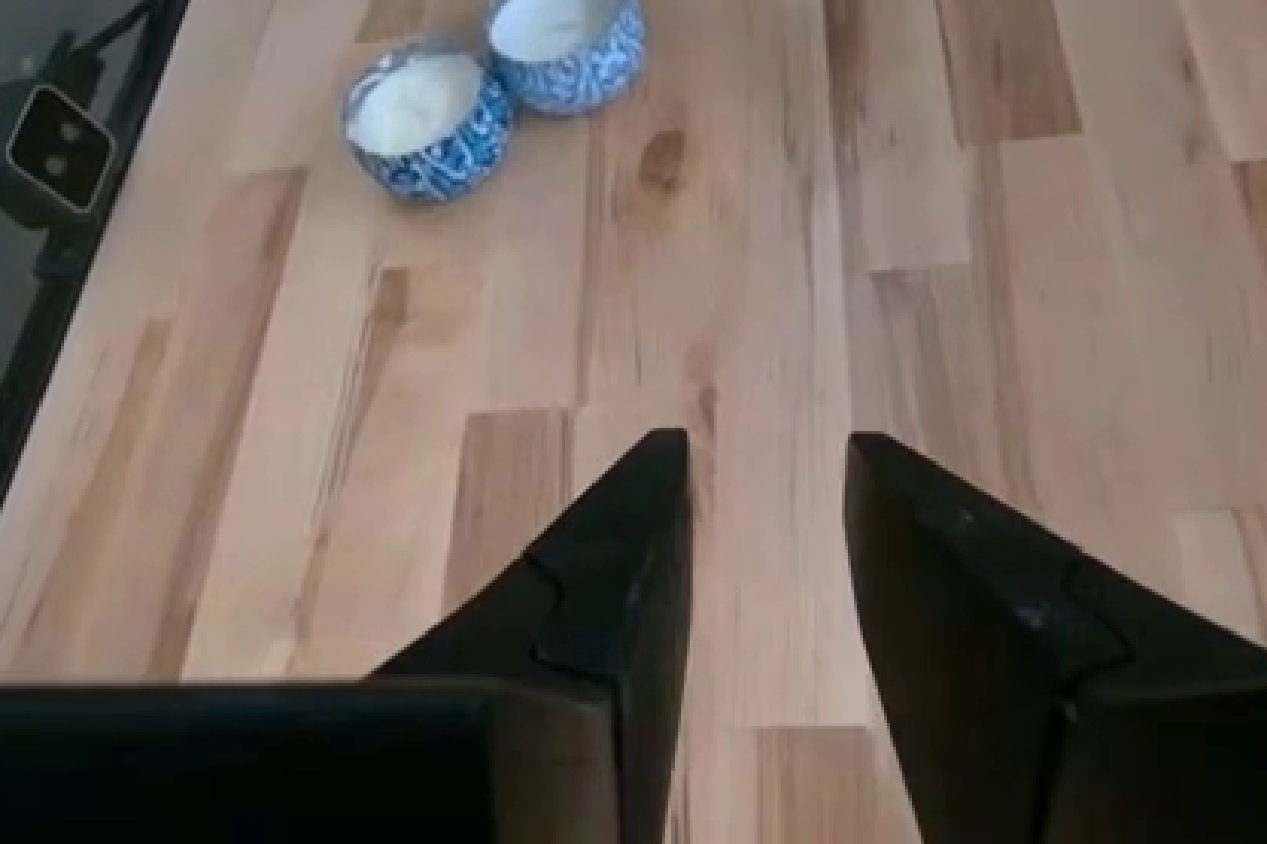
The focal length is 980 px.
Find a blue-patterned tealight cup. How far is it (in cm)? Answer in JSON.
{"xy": [566, 13], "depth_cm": 39.6}
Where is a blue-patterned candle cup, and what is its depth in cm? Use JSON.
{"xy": [432, 113], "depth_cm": 37.4}
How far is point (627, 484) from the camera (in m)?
0.09
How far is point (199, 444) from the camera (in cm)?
36.2
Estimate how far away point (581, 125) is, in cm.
39.8
